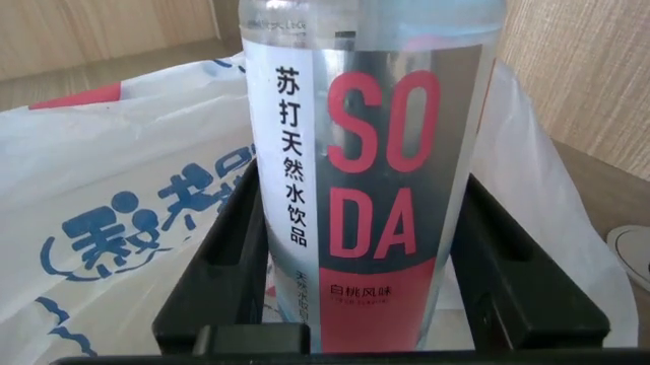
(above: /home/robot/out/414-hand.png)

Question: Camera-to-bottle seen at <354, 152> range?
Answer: approx. 6.6 cm

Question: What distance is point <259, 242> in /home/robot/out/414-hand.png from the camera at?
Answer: approx. 8.8 cm

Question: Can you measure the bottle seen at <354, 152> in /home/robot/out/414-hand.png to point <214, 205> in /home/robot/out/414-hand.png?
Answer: approx. 12.0 cm

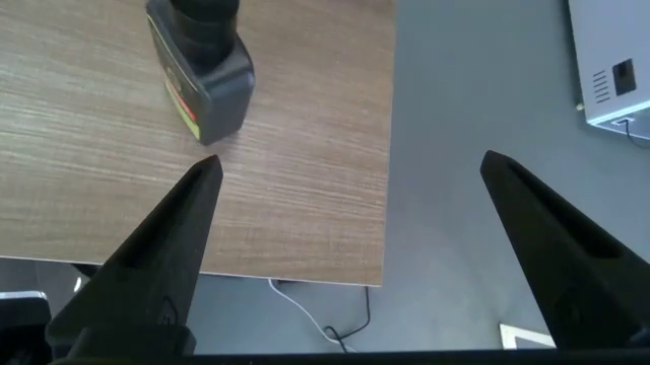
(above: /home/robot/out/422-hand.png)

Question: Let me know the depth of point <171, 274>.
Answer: approx. 8.1 cm

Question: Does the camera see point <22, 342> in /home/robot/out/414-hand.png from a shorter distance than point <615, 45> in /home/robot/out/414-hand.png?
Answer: yes

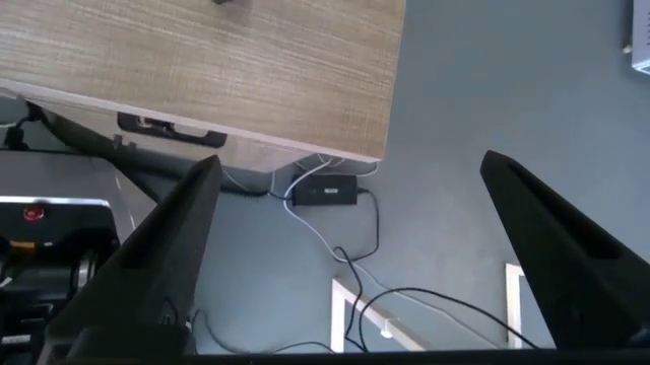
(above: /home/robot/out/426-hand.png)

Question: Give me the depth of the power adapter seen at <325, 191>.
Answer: approx. 105.0 cm

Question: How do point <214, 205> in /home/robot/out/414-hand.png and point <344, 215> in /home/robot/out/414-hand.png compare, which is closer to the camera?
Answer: point <344, 215> in /home/robot/out/414-hand.png

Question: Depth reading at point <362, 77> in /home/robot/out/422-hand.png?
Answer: approx. 34.2 cm

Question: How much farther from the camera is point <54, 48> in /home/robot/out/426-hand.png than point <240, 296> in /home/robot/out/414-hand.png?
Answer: 17.1 cm

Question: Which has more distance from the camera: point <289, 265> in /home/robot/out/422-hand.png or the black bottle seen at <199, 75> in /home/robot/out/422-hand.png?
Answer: point <289, 265> in /home/robot/out/422-hand.png

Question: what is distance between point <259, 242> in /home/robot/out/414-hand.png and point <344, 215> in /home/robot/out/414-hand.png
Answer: approx. 2.8 cm

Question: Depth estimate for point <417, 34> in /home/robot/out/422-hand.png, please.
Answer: approx. 141.3 cm

